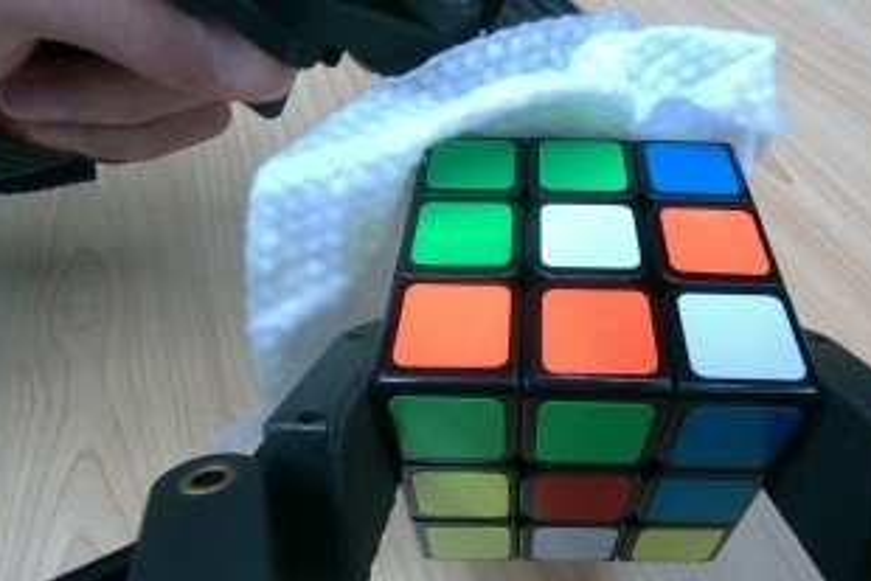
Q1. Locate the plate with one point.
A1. no plate in this image

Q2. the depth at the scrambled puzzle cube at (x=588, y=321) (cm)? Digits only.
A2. 7.2

